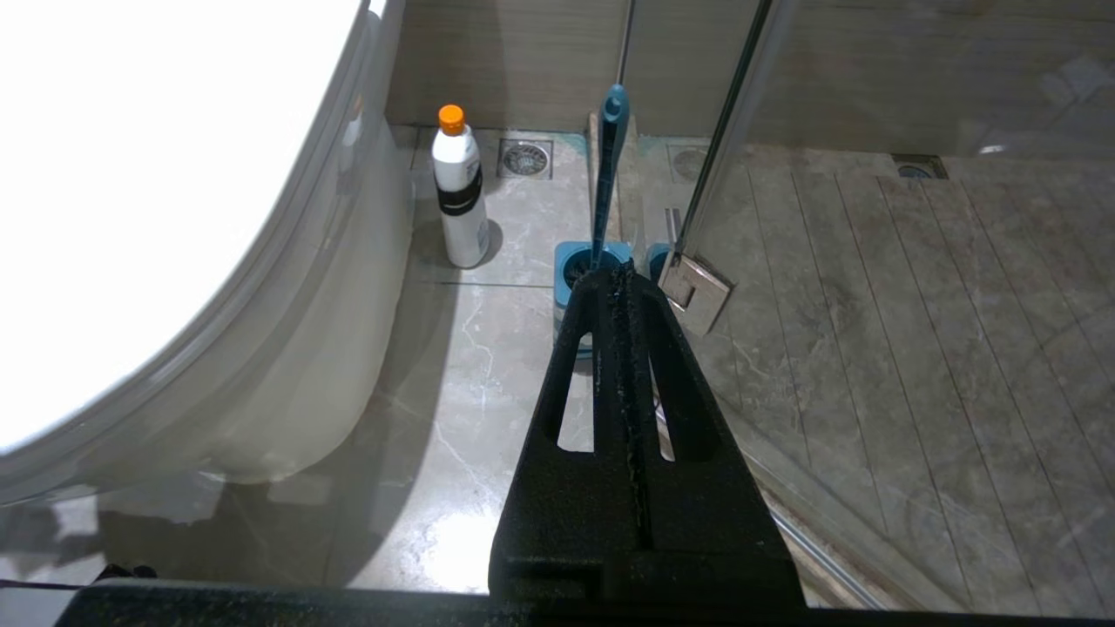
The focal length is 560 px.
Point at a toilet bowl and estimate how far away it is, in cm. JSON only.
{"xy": [199, 314], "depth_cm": 32.4}
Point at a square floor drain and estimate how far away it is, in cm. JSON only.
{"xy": [524, 153], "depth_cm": 93.3}
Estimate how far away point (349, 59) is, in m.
0.452
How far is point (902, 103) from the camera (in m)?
0.299
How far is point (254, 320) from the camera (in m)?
0.374
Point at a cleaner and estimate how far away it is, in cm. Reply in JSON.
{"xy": [458, 177], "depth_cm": 67.7}
